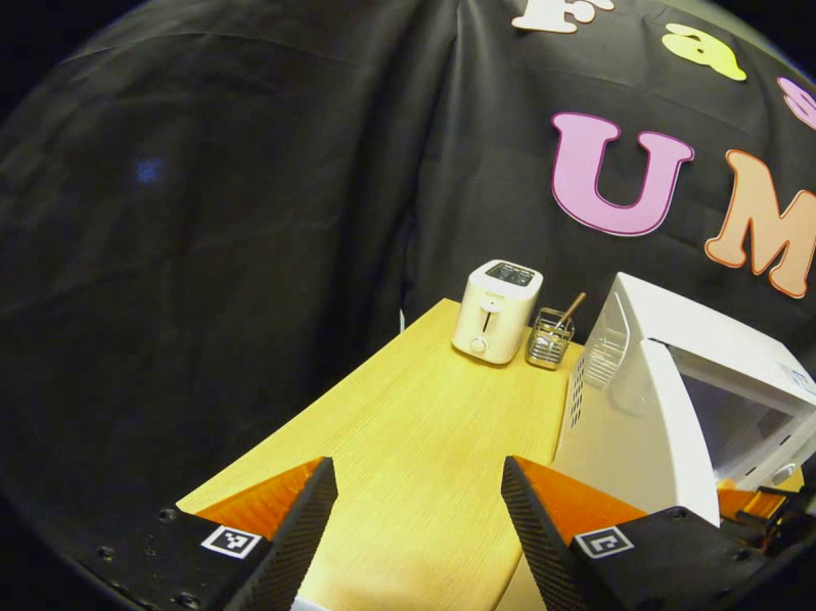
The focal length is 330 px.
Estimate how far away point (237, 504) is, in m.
0.083
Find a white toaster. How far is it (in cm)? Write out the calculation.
Location: (496, 311)
Edges: (462, 300), (527, 322)
Size in the image = √((527 - 462)² + (322 - 300)²) = 69 px
Real size ≈ 12.1 cm
Distance from the camera = focal length · real size / size in the image = 330 · 12.1 / 69 = 57.9 cm
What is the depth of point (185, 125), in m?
0.241
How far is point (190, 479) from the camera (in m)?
0.390
